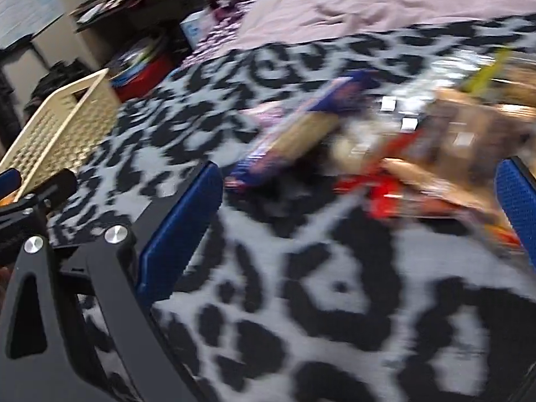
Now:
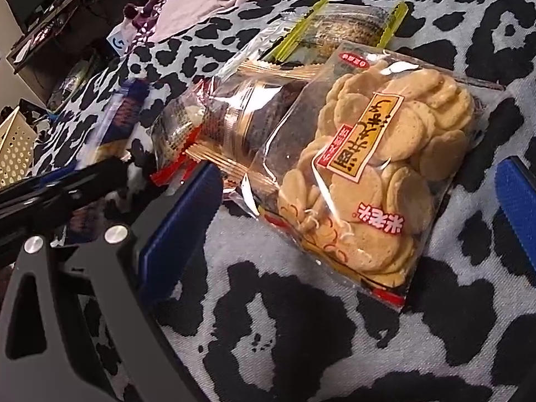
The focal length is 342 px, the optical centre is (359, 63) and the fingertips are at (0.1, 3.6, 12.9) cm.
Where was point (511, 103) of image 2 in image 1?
out of view
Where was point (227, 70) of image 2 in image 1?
[408, 92]
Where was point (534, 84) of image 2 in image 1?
out of view
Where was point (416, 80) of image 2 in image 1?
out of view
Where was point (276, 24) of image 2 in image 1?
[450, 57]
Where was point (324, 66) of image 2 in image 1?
out of view
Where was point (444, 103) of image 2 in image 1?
out of view
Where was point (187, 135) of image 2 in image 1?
[383, 149]
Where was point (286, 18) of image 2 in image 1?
[459, 54]
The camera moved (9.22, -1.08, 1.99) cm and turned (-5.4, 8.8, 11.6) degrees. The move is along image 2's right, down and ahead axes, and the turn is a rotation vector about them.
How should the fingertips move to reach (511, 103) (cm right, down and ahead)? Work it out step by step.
In image 1: out of view, so can't triangulate
Depth by eye ≈ 13.6 cm
Right of the camera ≈ 6.5 cm
Down from the camera ≈ 1.7 cm
Offset = (right, down, depth) - fingertips = (6.5, 1.7, 13.6) - (0.1, 3.6, 12.9) = (6.4, -1.9, 0.7) cm
Between the fingers? no
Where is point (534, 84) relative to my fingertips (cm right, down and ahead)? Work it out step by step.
In image 1: out of view, so can't triangulate
Depth by eye ≈ 13.8 cm
Right of the camera ≈ 7.8 cm
Down from the camera ≈ 0.9 cm
Offset = (right, down, depth) - fingertips = (7.8, 0.9, 13.8) - (0.1, 3.6, 12.9) = (7.7, -2.7, 0.9) cm
Between the fingers? no
